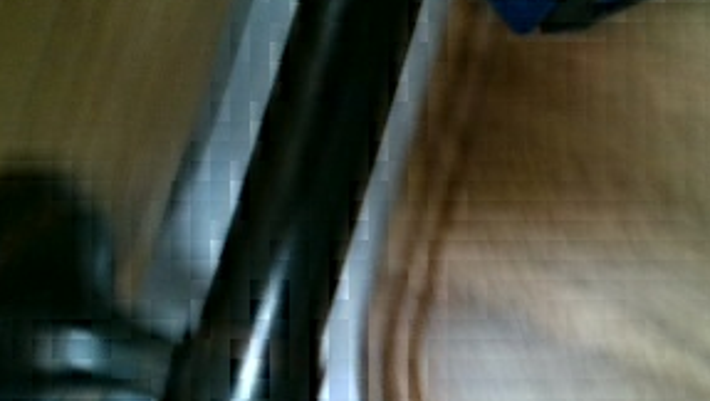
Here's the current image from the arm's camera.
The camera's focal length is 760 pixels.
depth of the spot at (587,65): 203mm
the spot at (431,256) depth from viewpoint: 202mm
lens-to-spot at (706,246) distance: 191mm
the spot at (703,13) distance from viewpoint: 199mm
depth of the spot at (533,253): 198mm
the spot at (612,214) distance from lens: 196mm
